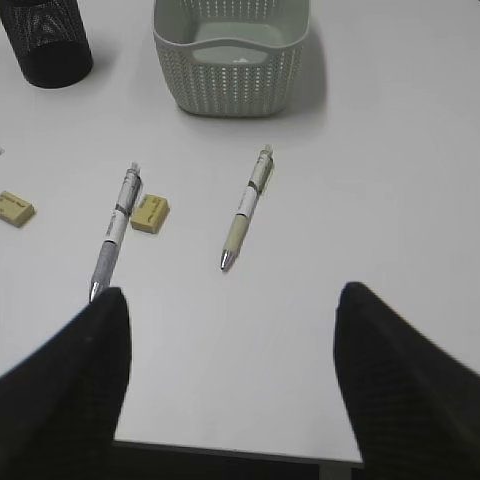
For the eraser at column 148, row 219 to switch to the other side of the gripper, must it move right or left in the camera's view? right
Left or right: which direction should I push the eraser to close its gap with the photo's centre line? right
